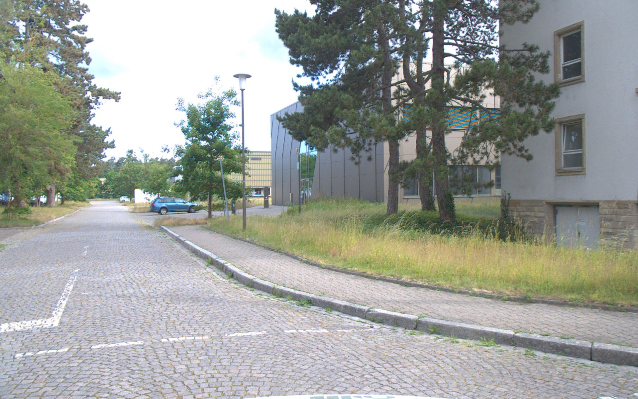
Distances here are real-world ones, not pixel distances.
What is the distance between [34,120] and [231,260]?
20.3m

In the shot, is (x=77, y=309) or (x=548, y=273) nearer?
(x=77, y=309)

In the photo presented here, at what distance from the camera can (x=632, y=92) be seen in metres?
19.1

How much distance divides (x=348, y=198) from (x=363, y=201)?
1.10 meters

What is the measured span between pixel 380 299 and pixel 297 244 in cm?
608

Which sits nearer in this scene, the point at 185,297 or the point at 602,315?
the point at 602,315

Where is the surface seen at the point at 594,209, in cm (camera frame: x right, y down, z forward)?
(1066, 48, 2113)

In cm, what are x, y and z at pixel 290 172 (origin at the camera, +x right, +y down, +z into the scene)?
(-351, -237, 5552)

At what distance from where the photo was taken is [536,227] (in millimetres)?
23478

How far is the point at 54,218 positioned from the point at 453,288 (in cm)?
3932

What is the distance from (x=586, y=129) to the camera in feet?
68.6

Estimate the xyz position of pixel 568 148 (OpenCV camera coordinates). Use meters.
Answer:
(10.25, -1.91, 22.49)

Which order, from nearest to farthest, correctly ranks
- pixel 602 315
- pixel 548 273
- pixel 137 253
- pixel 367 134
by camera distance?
pixel 602 315
pixel 548 273
pixel 137 253
pixel 367 134

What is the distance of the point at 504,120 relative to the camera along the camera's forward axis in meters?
17.7

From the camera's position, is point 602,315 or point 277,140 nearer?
point 602,315

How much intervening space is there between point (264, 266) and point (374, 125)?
8.54 meters

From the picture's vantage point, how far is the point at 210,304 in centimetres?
795

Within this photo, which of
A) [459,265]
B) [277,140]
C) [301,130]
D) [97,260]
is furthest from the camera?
[277,140]

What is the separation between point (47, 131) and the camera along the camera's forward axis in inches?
1079

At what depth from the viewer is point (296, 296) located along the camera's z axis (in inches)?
341

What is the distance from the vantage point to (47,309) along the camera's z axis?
7.49 metres

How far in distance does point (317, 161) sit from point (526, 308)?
41707mm

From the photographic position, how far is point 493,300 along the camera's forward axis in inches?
305
